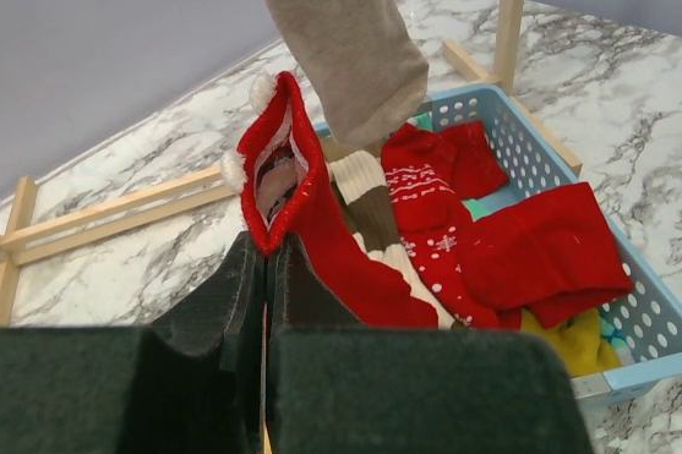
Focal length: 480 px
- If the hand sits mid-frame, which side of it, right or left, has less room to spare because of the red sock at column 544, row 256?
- Right.
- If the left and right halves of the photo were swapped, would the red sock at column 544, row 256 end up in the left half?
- Yes.
